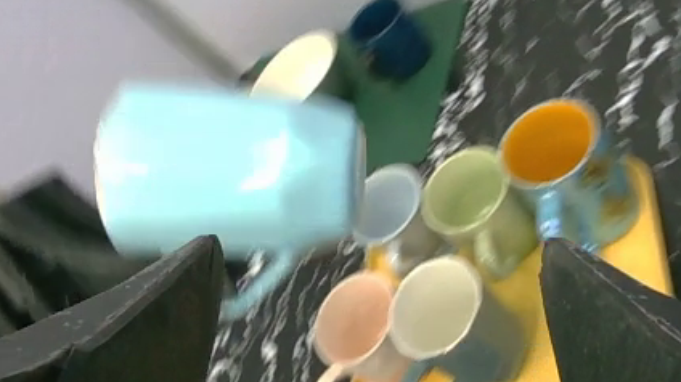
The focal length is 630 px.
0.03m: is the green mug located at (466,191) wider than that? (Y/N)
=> Y.
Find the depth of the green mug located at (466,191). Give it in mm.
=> 620
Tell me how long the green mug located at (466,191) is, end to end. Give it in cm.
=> 12
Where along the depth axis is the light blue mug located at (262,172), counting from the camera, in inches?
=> 11
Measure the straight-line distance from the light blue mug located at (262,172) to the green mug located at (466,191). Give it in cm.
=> 37
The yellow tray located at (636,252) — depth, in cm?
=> 54
